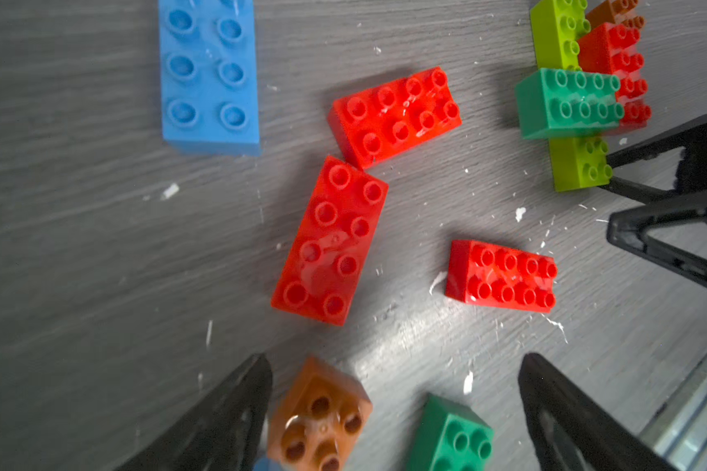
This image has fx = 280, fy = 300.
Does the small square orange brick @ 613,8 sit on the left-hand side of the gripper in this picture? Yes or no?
no
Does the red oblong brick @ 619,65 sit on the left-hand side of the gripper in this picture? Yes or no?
no
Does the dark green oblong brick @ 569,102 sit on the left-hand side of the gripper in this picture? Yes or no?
no
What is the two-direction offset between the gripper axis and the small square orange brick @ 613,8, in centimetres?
It's 17.6 centimetres to the right and 12.6 centimetres up.
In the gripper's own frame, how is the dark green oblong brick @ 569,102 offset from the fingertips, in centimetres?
The hand-frame displacement from the fingertips to the dark green oblong brick @ 569,102 is 10.5 centimetres to the right, 7.1 centimetres up and 10.8 centimetres forward.
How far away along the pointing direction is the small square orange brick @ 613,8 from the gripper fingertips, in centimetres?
Approx. 19.9 centimetres.
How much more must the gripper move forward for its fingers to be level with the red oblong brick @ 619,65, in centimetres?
Still 14.0 centimetres.
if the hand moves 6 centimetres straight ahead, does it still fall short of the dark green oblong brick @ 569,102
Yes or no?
yes
